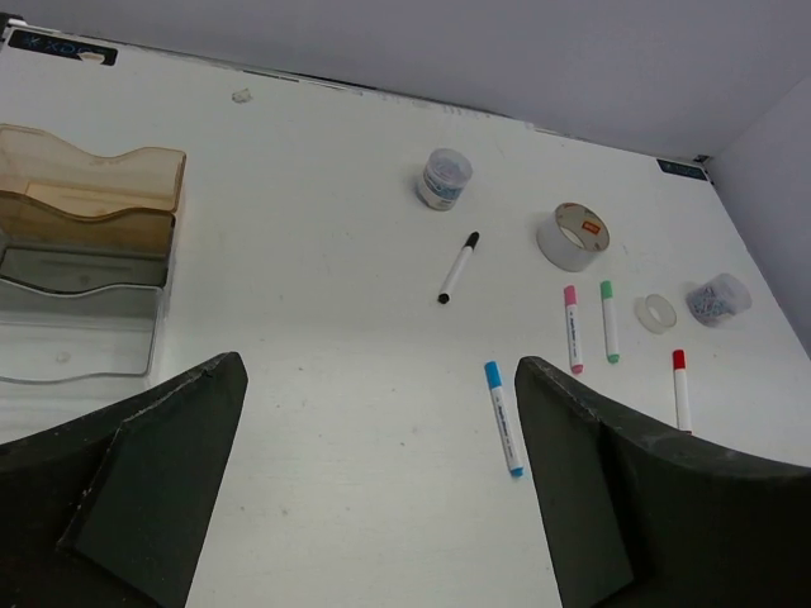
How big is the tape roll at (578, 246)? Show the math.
Physical size ≈ 7.9 cm
Edges: (551, 215), (594, 258)
Size in pixels = √((594 − 551)² + (258 − 215)²) = 61 px
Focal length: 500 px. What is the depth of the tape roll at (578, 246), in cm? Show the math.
Distance = focal length × physical size / size in pixels = 500 × 7.9 / 61 = 64.8 cm
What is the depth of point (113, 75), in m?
0.597
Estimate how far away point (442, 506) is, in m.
0.461
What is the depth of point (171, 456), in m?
0.104
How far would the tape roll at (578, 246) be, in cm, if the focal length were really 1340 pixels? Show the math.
Distance = focal length × physical size / size in pixels = 1340 × 7.9 / 61 = 173.5 cm
